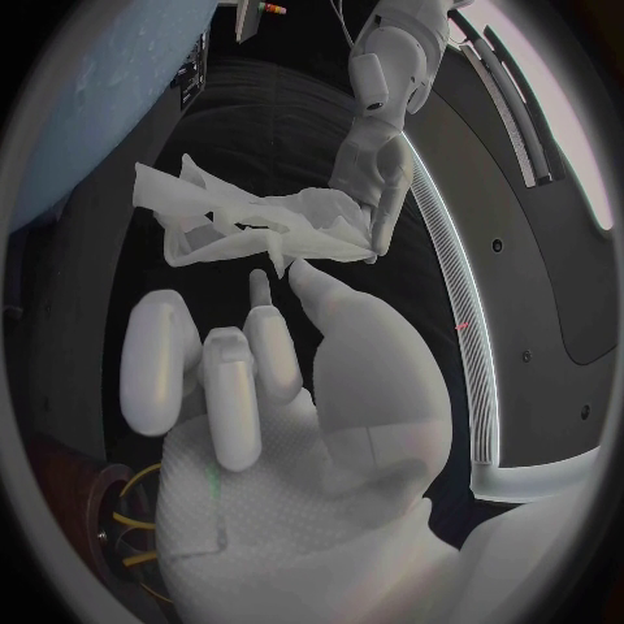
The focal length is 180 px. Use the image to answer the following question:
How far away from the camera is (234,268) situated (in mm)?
515

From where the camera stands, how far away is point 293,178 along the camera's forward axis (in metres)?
0.707

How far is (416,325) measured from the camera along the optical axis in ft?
2.856

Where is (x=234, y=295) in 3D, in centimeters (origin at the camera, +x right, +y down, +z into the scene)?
(-21.8, -3.8, 49.9)

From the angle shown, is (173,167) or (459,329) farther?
(459,329)

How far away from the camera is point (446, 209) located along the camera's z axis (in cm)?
103.7

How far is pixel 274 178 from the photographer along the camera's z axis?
664 millimetres

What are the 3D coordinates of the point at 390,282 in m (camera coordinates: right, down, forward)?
(0.435, -0.120, 0.843)

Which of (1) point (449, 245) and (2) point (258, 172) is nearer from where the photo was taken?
(2) point (258, 172)

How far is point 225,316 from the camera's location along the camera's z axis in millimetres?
477

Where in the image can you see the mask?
(248, 221)

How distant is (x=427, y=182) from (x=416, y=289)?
34.69 inches

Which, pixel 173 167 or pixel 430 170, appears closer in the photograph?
pixel 173 167

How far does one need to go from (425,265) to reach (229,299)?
4.104ft

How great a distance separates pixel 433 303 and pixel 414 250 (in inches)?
12.66

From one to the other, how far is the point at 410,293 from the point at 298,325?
725 millimetres

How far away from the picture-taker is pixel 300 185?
0.718 m

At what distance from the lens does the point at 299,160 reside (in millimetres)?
756
